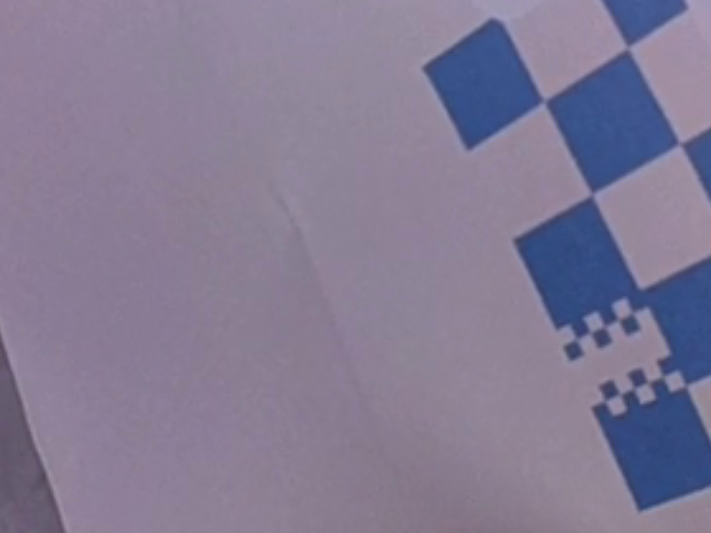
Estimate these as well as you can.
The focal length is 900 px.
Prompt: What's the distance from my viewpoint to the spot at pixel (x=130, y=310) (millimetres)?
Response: 150

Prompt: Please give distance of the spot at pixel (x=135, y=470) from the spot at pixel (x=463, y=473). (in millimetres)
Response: 71

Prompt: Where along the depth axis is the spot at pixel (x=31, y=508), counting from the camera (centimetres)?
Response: 20.9

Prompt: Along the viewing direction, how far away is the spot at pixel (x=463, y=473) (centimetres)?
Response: 10.7

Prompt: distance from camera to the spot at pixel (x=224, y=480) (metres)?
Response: 0.138

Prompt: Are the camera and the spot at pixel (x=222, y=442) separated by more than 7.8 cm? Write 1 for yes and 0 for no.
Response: 1

